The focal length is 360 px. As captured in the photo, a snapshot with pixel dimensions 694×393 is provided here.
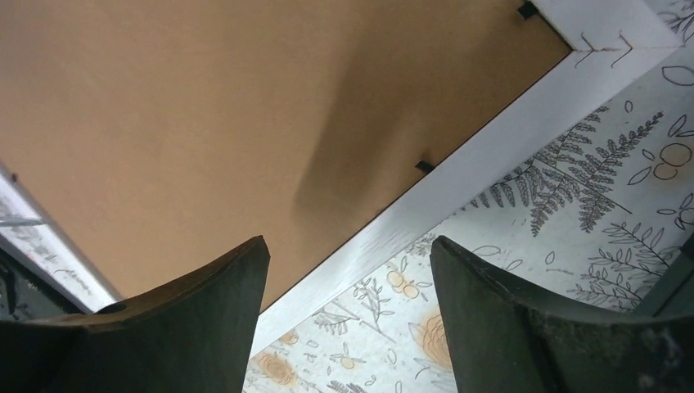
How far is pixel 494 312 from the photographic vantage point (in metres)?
0.083

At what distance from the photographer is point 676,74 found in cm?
11.5

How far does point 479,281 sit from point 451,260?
2.6 cm

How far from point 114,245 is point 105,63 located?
0.409ft

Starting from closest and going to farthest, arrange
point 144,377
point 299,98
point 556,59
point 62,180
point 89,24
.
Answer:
point 144,377, point 556,59, point 299,98, point 89,24, point 62,180

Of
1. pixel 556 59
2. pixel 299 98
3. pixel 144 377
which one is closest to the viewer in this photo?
pixel 144 377

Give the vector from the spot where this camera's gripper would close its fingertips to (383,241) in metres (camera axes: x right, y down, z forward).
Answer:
(0.016, 0.000, 0.011)

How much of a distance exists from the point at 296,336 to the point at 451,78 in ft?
0.619

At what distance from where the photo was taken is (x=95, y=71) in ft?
0.627

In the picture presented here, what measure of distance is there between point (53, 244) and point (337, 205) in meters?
0.318

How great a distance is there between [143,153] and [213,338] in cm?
14.8

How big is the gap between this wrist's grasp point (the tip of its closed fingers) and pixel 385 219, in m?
0.020

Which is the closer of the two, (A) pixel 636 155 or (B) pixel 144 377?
(B) pixel 144 377

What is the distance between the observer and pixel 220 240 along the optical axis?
199mm

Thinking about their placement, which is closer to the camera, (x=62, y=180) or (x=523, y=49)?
(x=523, y=49)

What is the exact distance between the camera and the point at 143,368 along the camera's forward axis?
6.2 cm

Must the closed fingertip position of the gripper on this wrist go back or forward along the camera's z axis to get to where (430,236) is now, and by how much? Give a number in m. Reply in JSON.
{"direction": "forward", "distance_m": 0.022}

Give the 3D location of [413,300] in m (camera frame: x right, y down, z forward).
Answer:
(0.034, 0.053, 0.188)

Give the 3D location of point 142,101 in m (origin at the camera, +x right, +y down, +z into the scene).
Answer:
(-0.109, -0.052, 0.185)

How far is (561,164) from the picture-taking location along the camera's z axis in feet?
0.453

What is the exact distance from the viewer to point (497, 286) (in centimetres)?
8.9

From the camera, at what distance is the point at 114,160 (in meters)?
0.212

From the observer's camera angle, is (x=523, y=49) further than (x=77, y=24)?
No

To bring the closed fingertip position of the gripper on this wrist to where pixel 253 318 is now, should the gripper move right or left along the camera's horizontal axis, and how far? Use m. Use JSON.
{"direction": "left", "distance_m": 0.034}

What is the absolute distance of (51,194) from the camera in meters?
0.256

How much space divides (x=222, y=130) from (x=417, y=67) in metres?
0.098

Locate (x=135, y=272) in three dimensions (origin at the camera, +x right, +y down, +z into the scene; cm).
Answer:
(-15.1, 5.0, 24.7)
